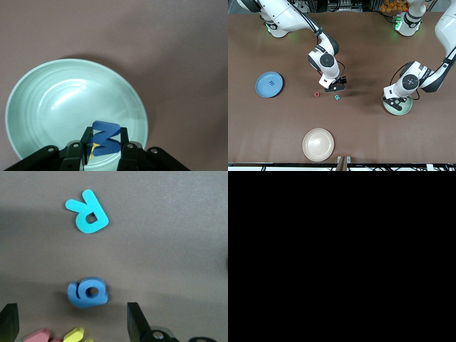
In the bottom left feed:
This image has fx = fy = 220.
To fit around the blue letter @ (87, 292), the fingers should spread 3.4 centimeters.
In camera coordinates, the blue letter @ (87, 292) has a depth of 19.2 centimeters.
